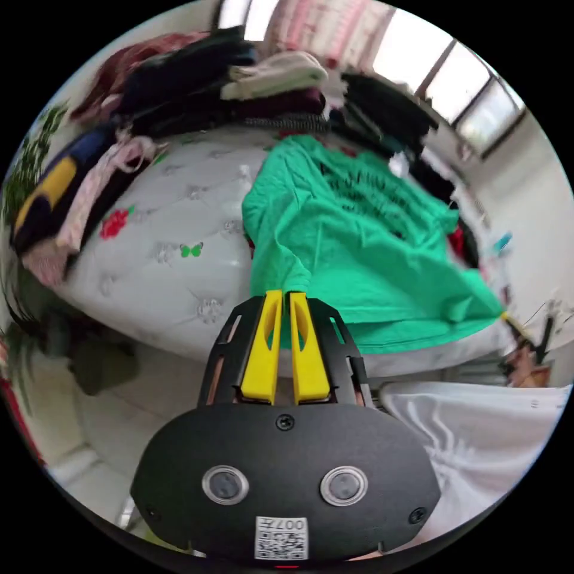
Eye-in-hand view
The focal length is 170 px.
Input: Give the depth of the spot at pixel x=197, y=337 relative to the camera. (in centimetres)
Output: 20cm
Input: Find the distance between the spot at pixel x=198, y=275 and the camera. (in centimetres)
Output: 23cm
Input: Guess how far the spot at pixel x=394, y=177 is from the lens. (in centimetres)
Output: 40cm
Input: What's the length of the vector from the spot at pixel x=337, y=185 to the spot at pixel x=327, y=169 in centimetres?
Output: 6cm
